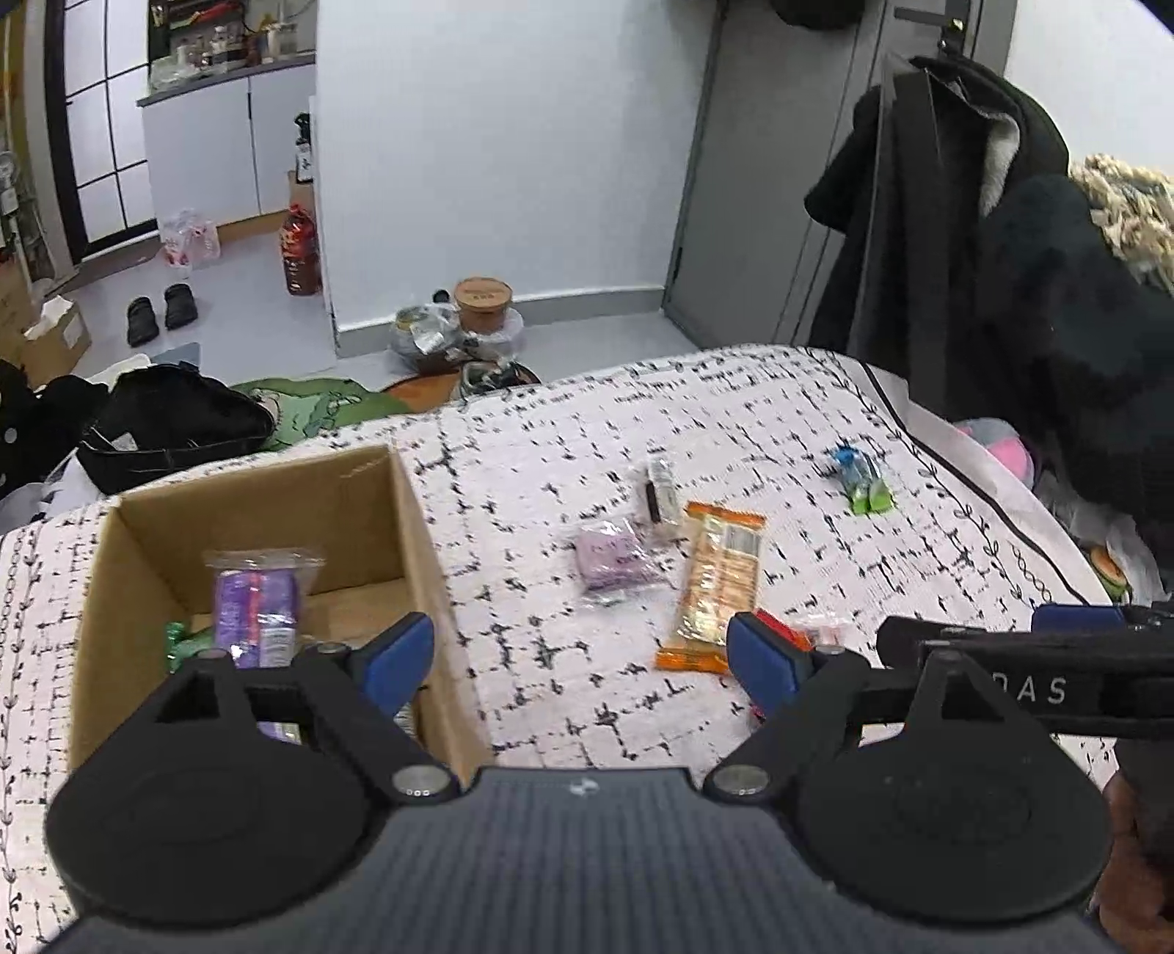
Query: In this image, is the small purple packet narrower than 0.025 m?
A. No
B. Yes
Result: A
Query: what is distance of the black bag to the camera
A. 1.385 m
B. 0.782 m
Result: B
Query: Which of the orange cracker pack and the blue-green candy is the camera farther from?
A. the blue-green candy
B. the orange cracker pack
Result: A
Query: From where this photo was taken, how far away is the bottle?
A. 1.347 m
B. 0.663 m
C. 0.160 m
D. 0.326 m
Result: A
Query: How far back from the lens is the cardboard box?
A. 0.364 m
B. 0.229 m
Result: B
